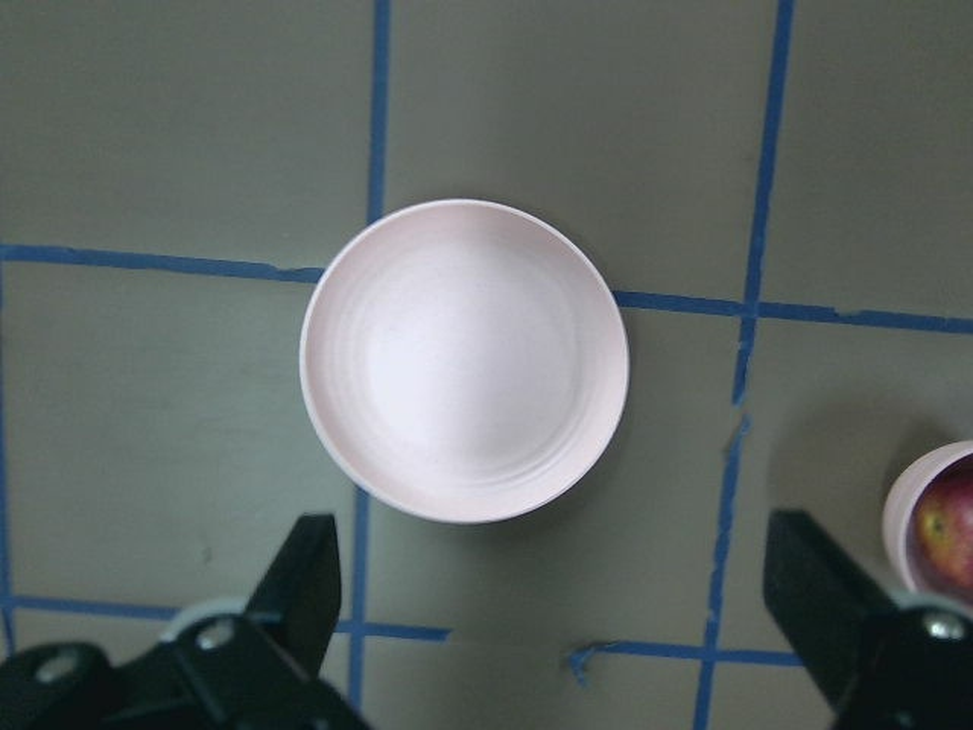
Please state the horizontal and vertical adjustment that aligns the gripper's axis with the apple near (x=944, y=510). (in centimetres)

Move the gripper 25.1 centimetres to the right and 10.4 centimetres down.

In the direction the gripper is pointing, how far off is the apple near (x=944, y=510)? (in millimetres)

The apple near (x=944, y=510): 257 millimetres.

